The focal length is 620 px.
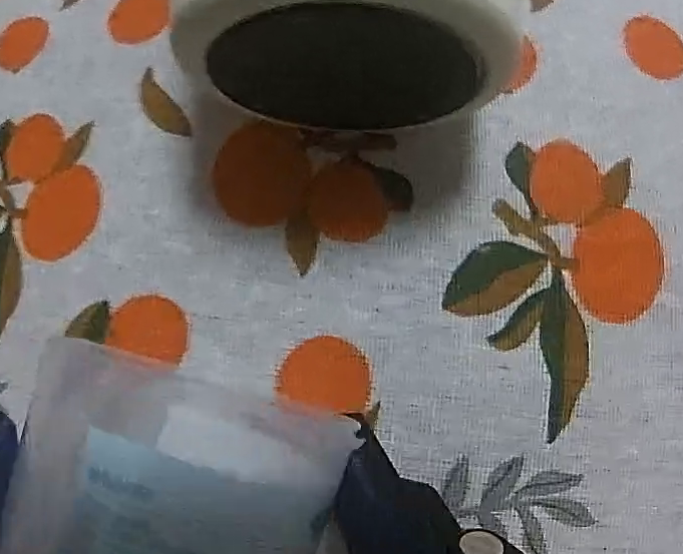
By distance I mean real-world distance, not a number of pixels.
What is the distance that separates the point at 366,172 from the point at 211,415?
7.5 cm

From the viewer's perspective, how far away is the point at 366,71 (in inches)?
4.37

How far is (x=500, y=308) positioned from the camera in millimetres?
134

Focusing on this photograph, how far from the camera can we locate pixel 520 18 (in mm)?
99

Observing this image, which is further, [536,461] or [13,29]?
[13,29]

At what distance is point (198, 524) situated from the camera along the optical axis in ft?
0.279

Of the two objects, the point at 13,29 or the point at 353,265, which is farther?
the point at 13,29

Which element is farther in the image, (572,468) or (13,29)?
(13,29)

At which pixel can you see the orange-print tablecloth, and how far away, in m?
(638,122), 0.142 m

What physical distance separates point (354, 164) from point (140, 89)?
0.201ft

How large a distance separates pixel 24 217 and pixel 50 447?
8.2 cm

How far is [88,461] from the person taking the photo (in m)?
0.084

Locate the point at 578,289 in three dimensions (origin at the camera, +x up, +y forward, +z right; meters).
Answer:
(-0.003, 0.134, 0.055)

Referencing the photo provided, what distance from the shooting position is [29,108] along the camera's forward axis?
155 millimetres

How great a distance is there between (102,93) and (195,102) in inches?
1.09

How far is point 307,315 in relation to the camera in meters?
0.136

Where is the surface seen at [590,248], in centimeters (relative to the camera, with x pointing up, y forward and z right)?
(0.6, 13.6, 5.9)

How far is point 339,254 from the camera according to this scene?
0.457 feet
